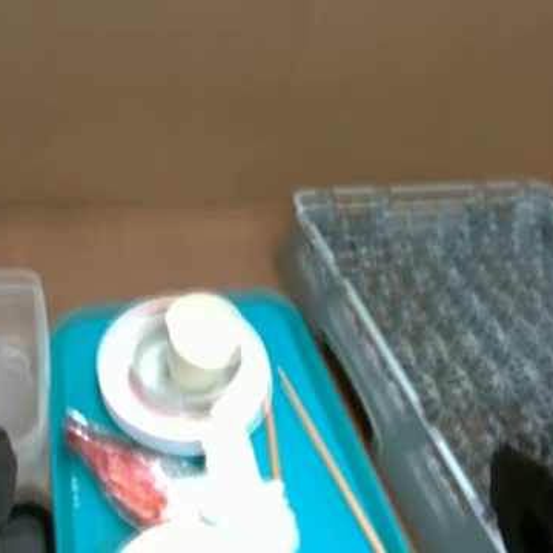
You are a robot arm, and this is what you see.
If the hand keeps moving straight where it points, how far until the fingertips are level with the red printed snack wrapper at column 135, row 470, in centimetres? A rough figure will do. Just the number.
26
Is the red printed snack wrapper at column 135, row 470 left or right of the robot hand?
left
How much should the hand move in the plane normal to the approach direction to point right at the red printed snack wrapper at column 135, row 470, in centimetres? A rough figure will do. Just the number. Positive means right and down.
-11, 29
